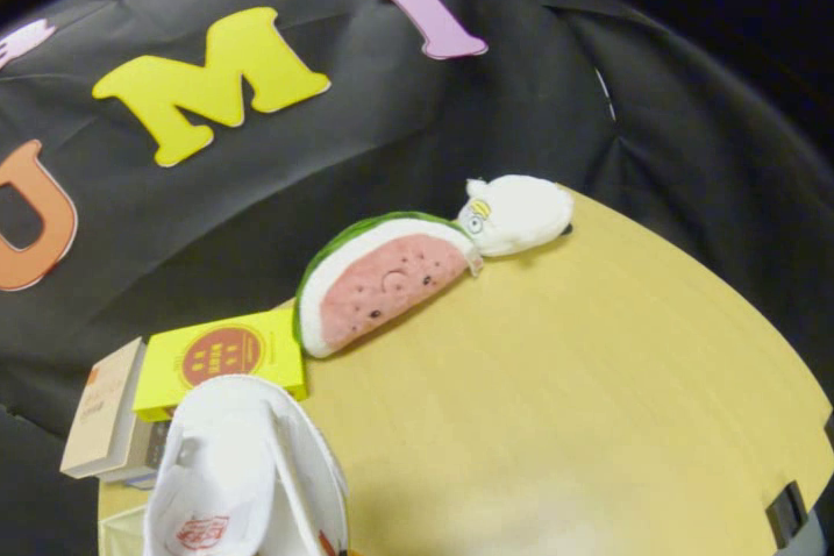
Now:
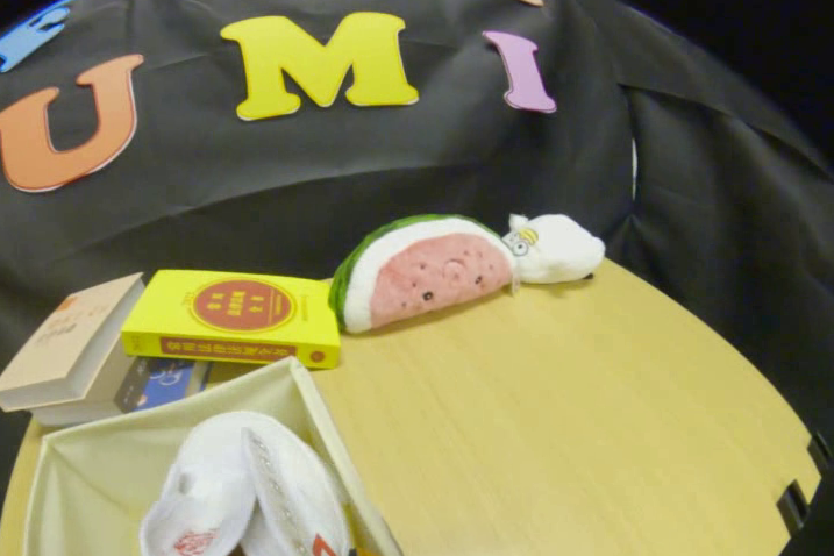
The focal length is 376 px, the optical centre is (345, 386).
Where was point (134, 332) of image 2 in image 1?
[142, 409]
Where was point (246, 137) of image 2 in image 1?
[179, 181]
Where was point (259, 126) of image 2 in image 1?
[186, 166]
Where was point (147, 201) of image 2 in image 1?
[121, 266]
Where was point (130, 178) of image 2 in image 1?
[96, 252]
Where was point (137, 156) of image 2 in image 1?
[91, 231]
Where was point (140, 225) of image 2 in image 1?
[125, 287]
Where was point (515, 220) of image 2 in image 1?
[473, 186]
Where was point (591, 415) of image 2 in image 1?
[538, 424]
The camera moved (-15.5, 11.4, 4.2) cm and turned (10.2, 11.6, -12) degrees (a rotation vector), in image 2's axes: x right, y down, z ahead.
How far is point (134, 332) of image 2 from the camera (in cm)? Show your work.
Match in image 1: (142, 409)
Lens distortion: too large to triangulate
Estimated depth ≈ 38.0 cm
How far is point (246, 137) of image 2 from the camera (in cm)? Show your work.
Match in image 1: (179, 181)
Lens distortion: too large to triangulate
Estimated depth ≈ 51.1 cm
